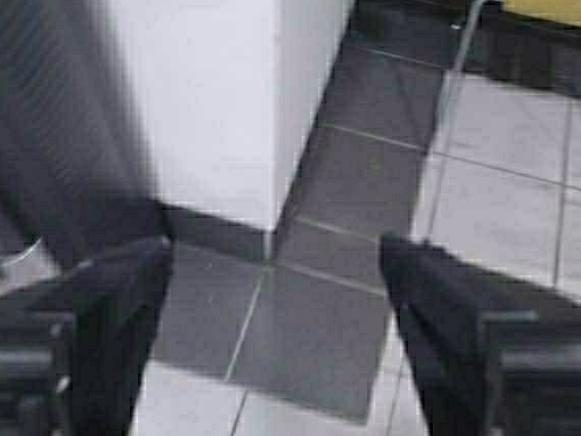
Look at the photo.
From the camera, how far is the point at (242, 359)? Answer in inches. Roughly 51.9 in.
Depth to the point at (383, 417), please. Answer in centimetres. 126.8 cm.
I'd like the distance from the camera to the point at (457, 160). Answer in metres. Depth: 1.562 m.
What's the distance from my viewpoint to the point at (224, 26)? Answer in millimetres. About 733 mm.
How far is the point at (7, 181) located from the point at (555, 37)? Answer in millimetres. Roughly 1491 mm in a straight line.
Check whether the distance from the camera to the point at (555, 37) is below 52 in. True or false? false
